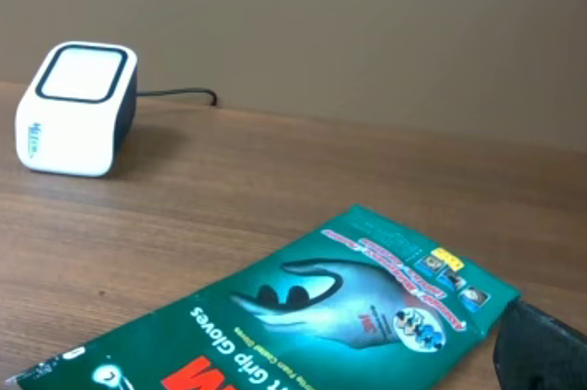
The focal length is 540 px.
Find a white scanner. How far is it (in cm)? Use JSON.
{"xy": [80, 104], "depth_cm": 47.1}
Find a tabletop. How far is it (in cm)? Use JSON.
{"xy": [377, 190], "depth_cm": 49.6}
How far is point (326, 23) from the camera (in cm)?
58.2
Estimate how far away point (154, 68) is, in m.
0.638
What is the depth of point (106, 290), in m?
0.358
